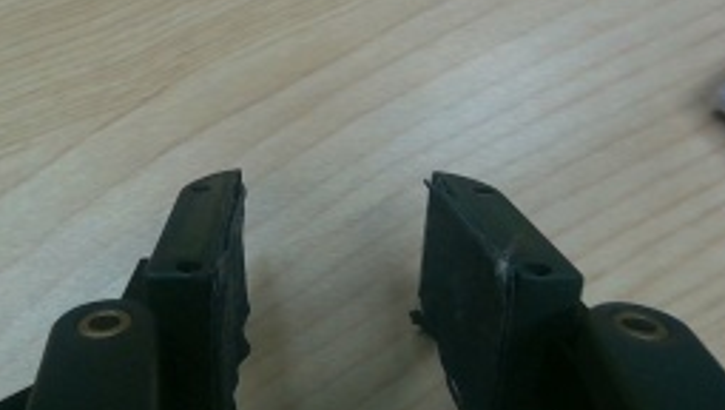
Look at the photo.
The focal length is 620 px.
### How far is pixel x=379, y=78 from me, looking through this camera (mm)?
~134 millimetres.

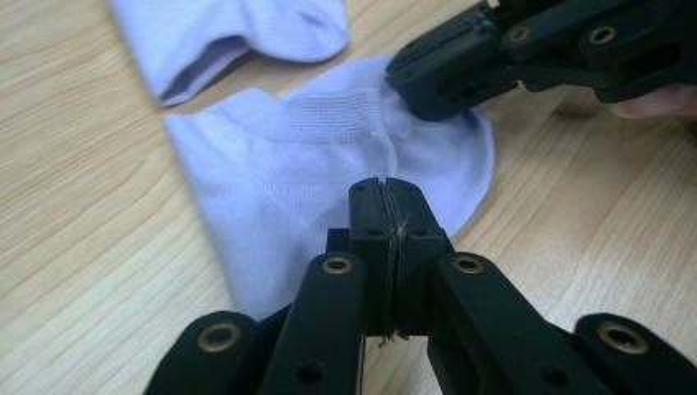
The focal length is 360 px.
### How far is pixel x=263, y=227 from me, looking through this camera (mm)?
~99 millimetres.

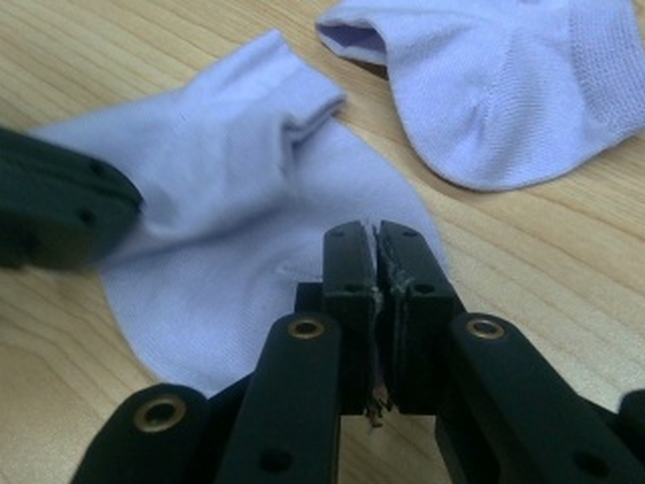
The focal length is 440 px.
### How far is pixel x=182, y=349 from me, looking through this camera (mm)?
~92 millimetres.

